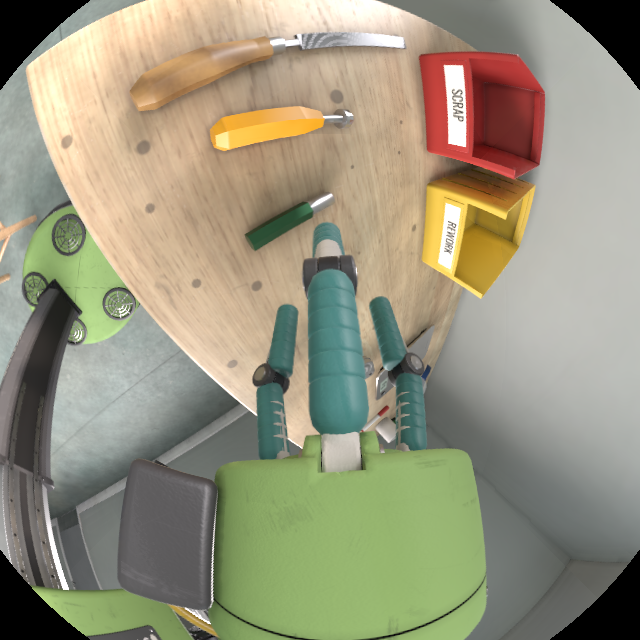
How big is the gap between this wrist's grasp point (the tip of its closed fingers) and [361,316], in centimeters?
23.6

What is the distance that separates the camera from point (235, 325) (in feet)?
0.752

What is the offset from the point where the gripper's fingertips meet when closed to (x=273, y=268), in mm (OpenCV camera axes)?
(-51, -37, 88)

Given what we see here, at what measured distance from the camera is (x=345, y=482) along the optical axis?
1.35 inches

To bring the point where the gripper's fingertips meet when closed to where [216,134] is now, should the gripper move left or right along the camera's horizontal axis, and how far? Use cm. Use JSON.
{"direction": "left", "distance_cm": 7.1}

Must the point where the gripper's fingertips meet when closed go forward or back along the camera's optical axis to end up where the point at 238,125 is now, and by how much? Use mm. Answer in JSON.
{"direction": "back", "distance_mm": 25}

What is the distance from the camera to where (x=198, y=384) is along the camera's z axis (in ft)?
4.579

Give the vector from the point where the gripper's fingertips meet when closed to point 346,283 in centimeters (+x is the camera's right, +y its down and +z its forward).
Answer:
(0.0, 0.2, -6.7)

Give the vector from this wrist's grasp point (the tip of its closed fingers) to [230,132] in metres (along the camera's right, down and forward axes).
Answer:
(-0.062, -0.103, -0.025)

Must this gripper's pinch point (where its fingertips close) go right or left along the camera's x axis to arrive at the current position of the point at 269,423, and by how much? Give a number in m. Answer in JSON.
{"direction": "left", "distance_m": 0.029}

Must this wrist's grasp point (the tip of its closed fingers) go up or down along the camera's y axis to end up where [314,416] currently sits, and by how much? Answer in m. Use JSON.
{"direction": "down", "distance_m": 0.033}

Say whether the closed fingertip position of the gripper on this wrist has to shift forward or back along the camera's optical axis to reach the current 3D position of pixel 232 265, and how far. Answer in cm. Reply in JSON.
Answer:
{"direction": "forward", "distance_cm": 6.0}

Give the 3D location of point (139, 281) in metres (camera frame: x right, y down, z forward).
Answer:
(-0.140, -0.030, 0.146)

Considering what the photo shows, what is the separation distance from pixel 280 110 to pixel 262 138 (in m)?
0.026

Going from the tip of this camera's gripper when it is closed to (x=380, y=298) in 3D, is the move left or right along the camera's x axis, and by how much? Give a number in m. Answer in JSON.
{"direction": "right", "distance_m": 0.030}

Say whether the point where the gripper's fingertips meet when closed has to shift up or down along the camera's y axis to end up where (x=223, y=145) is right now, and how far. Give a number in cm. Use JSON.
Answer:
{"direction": "up", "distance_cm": 9.9}

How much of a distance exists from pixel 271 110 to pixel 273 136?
0.067 feet

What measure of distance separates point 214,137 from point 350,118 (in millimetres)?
111

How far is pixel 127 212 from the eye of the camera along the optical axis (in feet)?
0.373

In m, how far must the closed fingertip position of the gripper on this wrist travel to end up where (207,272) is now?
0.115
